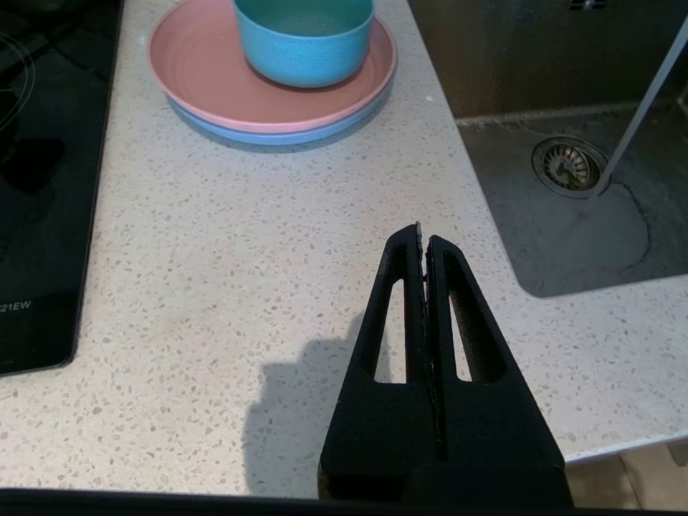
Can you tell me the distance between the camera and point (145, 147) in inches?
13.49

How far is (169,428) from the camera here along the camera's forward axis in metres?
0.237

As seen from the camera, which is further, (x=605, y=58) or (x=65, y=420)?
(x=605, y=58)

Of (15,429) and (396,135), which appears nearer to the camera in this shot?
(15,429)

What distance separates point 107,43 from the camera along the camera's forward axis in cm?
40.6

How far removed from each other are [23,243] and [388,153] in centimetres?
24.0

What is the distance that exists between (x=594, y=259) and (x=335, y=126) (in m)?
0.390

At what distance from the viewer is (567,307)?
0.275 meters

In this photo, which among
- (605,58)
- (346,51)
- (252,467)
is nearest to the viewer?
(252,467)

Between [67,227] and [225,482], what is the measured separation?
0.187 m

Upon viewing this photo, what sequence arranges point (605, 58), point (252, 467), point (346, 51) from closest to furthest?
1. point (252, 467)
2. point (346, 51)
3. point (605, 58)

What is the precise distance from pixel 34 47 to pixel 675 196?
73.4 centimetres

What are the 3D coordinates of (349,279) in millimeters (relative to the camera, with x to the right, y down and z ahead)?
(4, 13, 284)

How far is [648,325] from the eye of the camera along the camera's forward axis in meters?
0.269

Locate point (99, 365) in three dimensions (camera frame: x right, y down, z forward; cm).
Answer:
(-12.9, 5.7, 25.5)

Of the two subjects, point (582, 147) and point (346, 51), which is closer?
point (346, 51)

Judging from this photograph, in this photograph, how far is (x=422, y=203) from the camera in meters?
0.316

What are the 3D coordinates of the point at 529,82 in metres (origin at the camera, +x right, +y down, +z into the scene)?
(0.261, -0.246, 0.644)

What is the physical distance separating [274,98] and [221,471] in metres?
0.266

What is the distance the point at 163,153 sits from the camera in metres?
0.339

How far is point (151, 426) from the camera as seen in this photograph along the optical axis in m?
0.238

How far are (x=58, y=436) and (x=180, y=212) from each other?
5.61 inches

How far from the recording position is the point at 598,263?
1.797 ft
